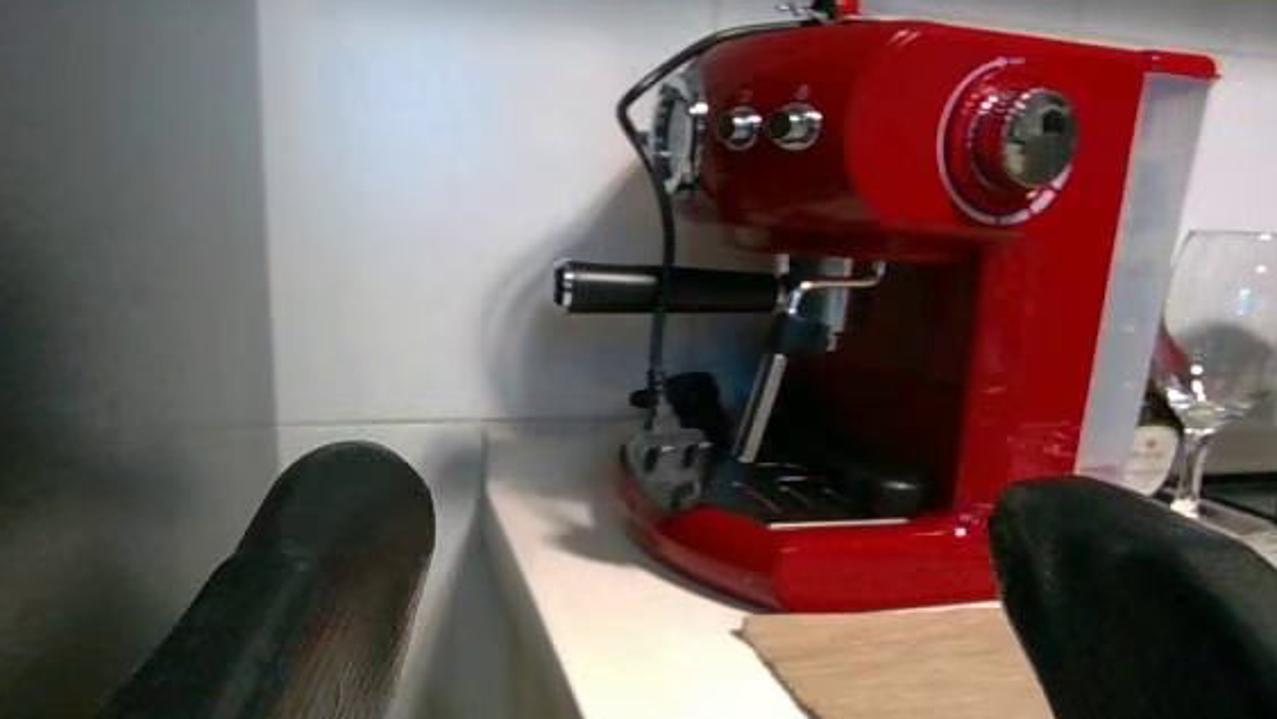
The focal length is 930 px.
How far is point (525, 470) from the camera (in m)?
0.615
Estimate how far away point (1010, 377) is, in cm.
44.4
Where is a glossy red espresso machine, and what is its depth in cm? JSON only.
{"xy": [960, 193], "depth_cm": 40.7}
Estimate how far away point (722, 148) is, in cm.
43.9
